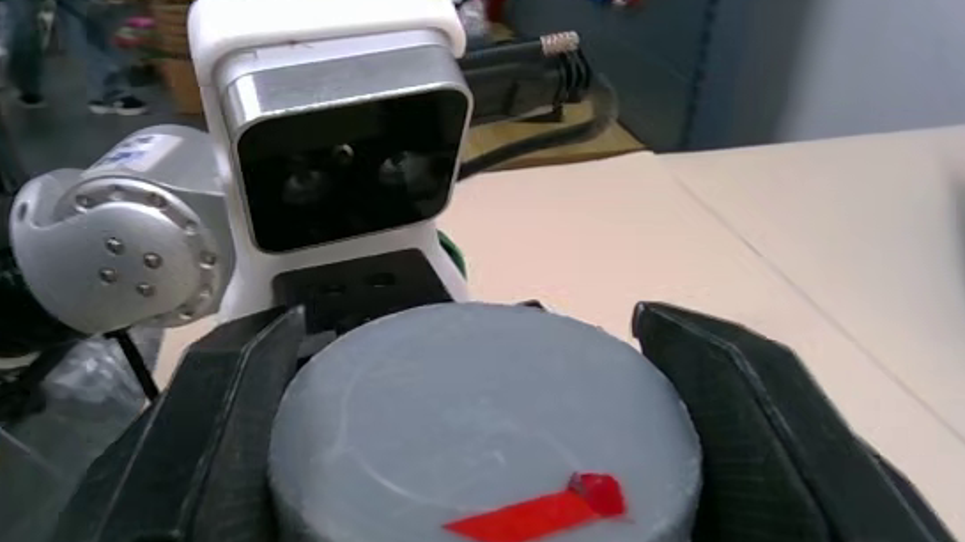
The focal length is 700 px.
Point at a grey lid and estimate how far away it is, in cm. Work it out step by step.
Position in the image: (486, 493)
Endpoints: (271, 479), (698, 479)
Apparent span = 698 − 271 = 427 px
True span ≈ 4.4 cm
Depth = focal length × true span ÷ apparent span = 700 × 4.4 ÷ 427 = 7.2 cm
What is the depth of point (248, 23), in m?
0.11
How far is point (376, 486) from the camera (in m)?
0.07
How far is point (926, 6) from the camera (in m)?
0.82
